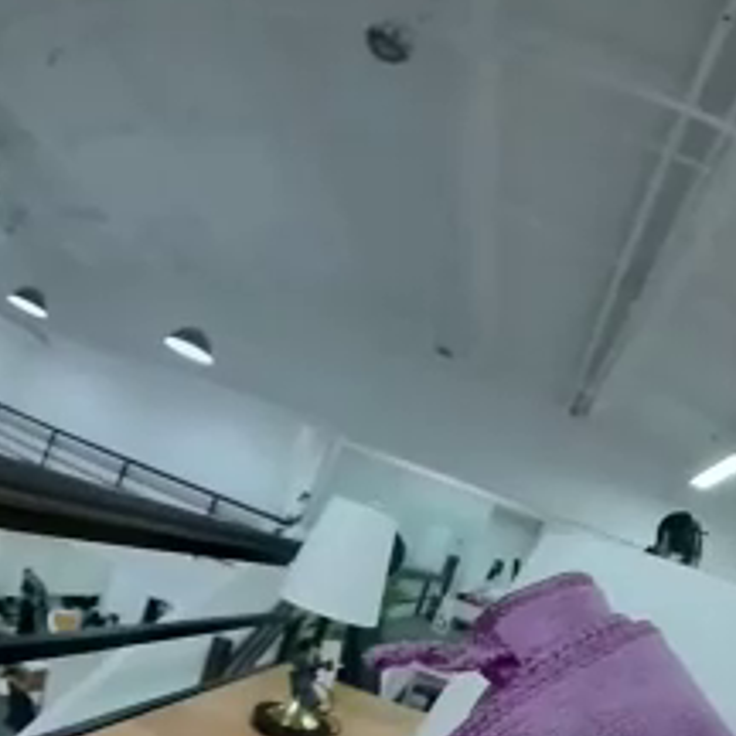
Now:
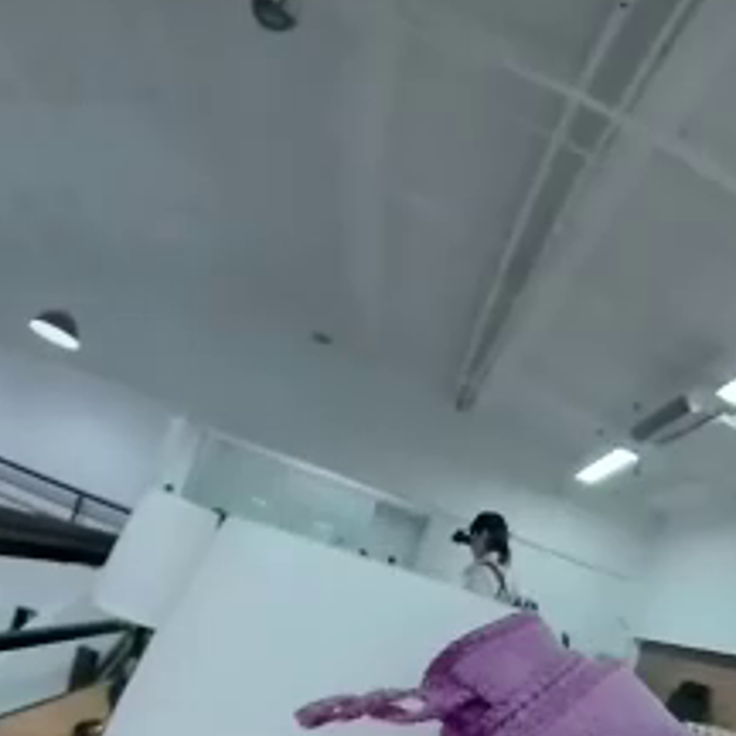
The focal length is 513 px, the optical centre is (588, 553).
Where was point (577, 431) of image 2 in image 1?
[692, 436]
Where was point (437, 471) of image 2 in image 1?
[552, 477]
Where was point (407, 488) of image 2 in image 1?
[522, 493]
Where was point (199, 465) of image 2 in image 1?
[327, 470]
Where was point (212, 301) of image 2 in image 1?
[337, 318]
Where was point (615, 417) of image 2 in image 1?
[731, 423]
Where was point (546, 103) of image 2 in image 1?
[656, 118]
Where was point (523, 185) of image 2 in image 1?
[635, 198]
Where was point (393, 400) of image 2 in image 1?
[511, 409]
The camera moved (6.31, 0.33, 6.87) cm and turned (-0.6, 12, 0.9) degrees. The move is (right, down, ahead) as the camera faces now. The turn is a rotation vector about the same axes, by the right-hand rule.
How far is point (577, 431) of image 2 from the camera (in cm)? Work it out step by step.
Match in image 1: (692, 436)
Lens distortion: small
Corrected for the turn = (692, 436) rotated by (0.6, -12, -0.9) degrees = (581, 432)
Parallax in x = 581 - 577 = 4 px, too small to triangulate
Depth by eye: about 578.9 cm
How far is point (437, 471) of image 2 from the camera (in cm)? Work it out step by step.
Match in image 1: (552, 477)
Lens distortion: small
Corrected for the turn = (552, 477) rotated by (0.6, -12, -0.9) degrees = (439, 470)
Parallax in x = 439 - 437 = 2 px, too small to triangulate
Depth by eye: about 598.7 cm
